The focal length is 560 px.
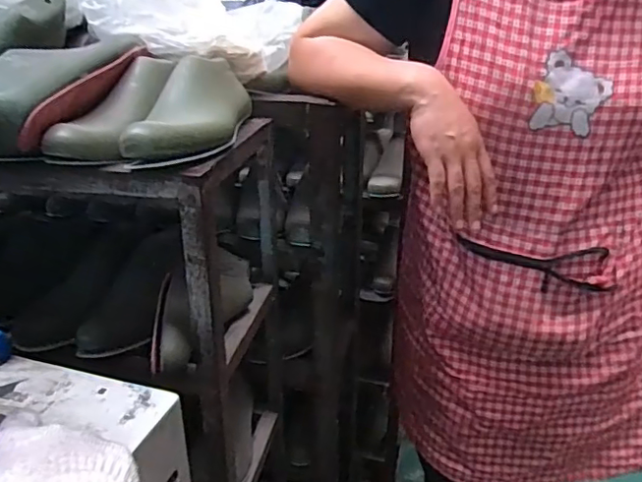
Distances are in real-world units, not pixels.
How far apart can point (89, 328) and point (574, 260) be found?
2.058ft

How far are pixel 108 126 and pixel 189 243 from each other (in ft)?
0.52

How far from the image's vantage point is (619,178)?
73.3cm

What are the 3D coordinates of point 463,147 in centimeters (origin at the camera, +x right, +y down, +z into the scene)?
(16.8, -11.1, 66.9)

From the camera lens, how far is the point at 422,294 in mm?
877

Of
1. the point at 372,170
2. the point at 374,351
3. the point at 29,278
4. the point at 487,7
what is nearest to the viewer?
the point at 487,7

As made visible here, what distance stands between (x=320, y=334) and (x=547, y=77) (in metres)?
0.50

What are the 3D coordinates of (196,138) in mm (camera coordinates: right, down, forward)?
(-129, -106, 578)

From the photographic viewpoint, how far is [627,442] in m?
0.91

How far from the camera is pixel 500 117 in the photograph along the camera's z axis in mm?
701

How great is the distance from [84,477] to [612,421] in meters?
0.83

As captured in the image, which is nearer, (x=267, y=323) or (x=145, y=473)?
(x=145, y=473)

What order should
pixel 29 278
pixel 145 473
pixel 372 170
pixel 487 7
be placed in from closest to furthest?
pixel 145 473 < pixel 487 7 < pixel 29 278 < pixel 372 170

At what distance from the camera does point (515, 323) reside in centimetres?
77.0

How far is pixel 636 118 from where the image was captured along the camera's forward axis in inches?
27.54

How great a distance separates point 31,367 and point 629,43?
782 millimetres

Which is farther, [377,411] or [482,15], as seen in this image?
[377,411]

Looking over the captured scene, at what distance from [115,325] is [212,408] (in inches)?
6.54

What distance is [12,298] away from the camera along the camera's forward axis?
871mm

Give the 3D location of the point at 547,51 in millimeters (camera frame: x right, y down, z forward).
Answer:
(270, -226, 682)

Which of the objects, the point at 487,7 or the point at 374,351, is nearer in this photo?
the point at 487,7

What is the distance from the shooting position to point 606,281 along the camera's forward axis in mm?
755

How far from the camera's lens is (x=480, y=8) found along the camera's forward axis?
2.274 ft
